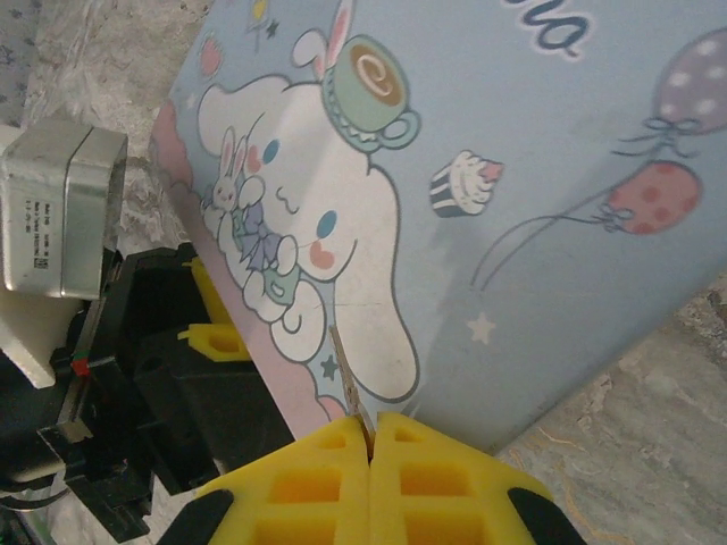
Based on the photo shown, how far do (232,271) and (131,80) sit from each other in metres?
0.328

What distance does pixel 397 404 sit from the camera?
0.104m

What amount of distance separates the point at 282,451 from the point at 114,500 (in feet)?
0.322

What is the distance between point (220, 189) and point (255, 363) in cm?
6.0

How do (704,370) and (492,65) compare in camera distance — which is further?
(704,370)

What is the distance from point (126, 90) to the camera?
37.8 cm

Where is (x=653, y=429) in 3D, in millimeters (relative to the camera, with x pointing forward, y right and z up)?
(130, 86, -47)

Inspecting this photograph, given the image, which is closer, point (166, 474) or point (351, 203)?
point (351, 203)

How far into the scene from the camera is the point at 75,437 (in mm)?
128

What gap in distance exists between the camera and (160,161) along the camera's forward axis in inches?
7.02

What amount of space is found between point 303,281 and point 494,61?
7.1cm

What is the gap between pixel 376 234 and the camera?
11.2 cm

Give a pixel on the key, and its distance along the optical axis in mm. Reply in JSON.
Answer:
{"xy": [350, 380], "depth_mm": 110}

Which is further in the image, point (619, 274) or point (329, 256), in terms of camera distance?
point (329, 256)

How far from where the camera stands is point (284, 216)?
0.422 ft

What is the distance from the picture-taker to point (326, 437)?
0.081 metres

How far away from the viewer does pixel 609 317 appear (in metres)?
0.079

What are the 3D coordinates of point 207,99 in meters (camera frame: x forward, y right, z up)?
(0.158, -0.056, 0.062)
